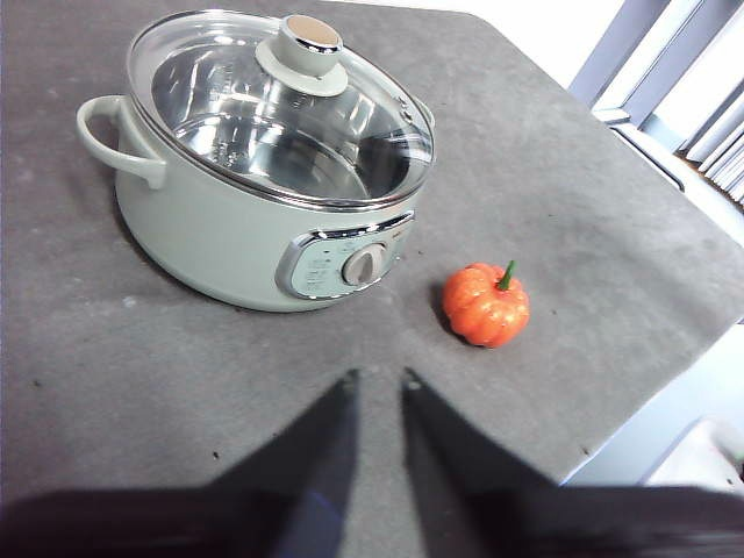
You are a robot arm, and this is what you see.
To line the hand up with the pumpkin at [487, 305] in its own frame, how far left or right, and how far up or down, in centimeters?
The in-plane displacement from the gripper axis to the pumpkin at [487, 305] amounts to 9.8 cm right and 11.9 cm down.

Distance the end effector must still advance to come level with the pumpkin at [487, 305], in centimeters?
About 32.9 cm along the axis.

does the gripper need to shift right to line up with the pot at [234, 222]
no

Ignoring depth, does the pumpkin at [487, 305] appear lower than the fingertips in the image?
No.

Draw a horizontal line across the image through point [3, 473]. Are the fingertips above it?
Yes.

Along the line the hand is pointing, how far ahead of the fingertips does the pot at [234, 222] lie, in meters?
The pot at [234, 222] is 0.229 m ahead.

